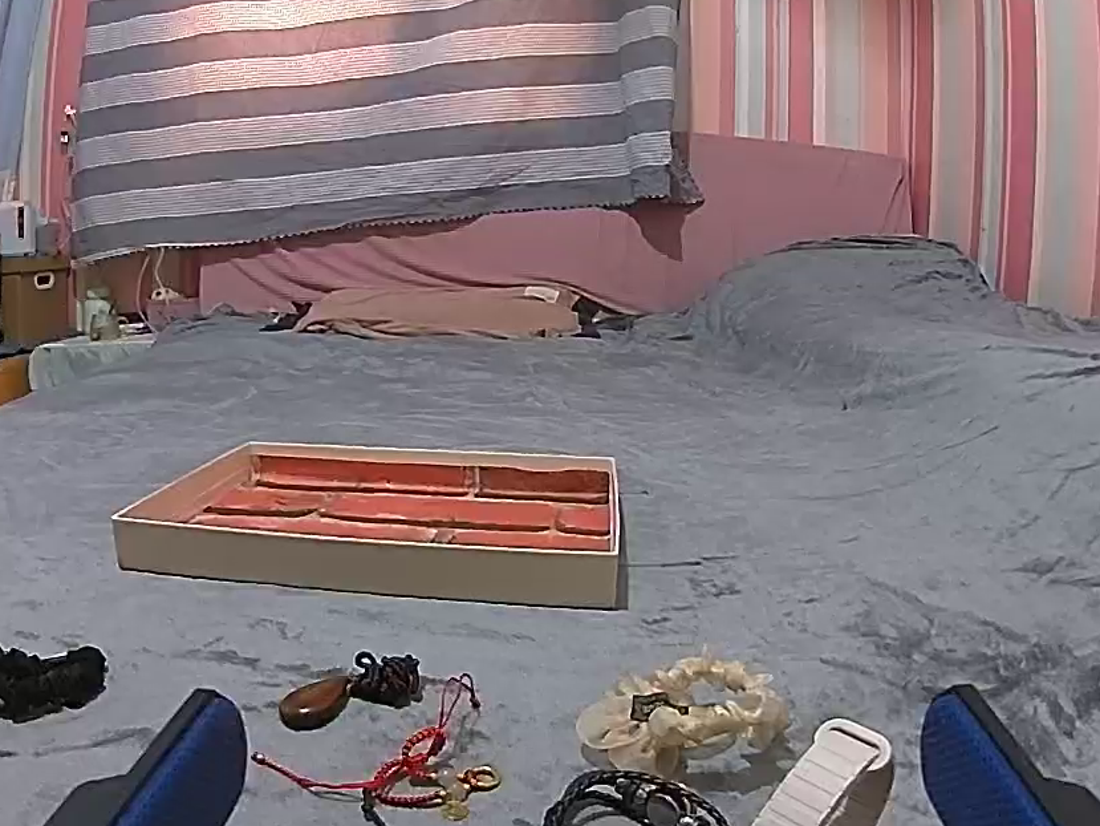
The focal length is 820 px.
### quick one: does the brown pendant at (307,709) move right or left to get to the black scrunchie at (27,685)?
Left

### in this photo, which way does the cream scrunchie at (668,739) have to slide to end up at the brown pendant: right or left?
Left

